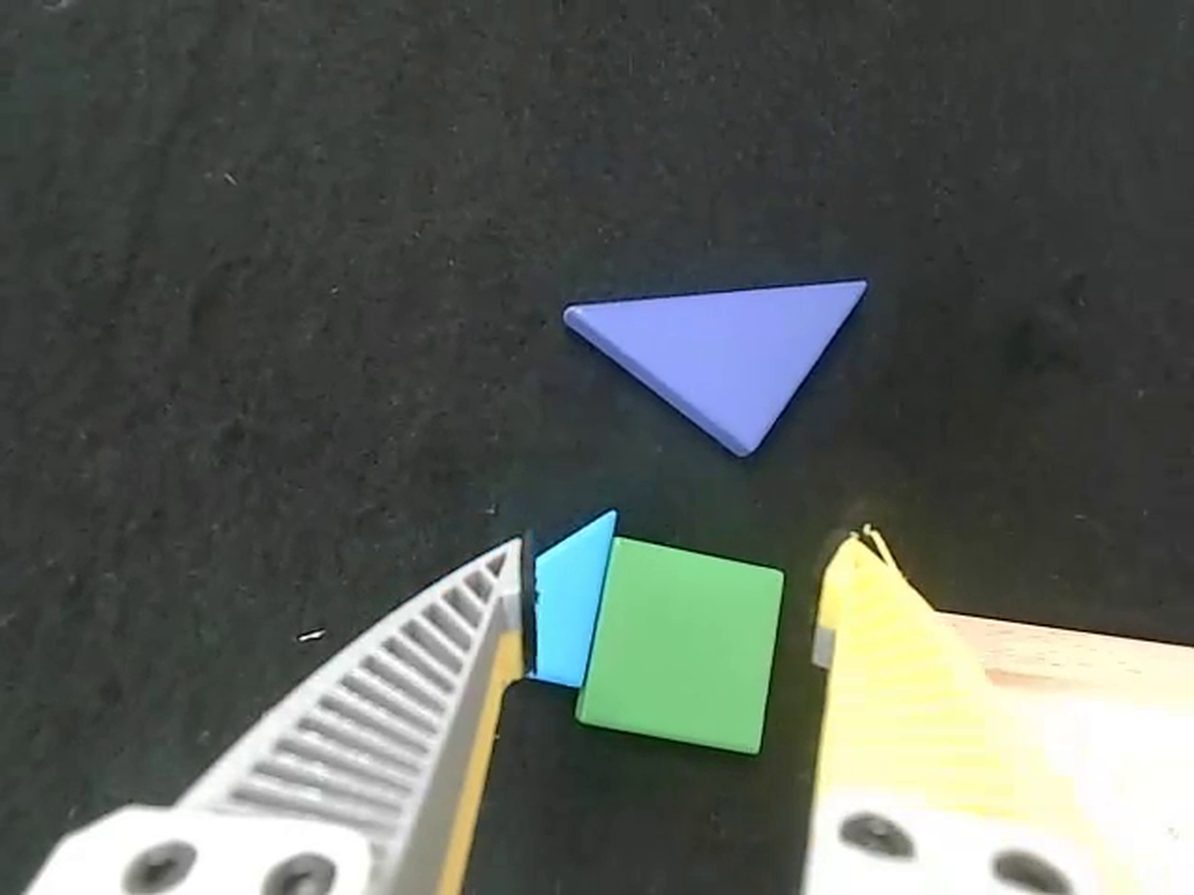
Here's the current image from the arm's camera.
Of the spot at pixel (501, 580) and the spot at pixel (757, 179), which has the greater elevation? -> The spot at pixel (501, 580).
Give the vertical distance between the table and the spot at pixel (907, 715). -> About 7.3 cm.
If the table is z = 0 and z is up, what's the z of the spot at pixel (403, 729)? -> About 6.9 cm.
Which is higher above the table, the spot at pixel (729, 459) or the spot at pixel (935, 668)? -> The spot at pixel (935, 668).
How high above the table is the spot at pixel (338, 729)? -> About 6.9 cm.
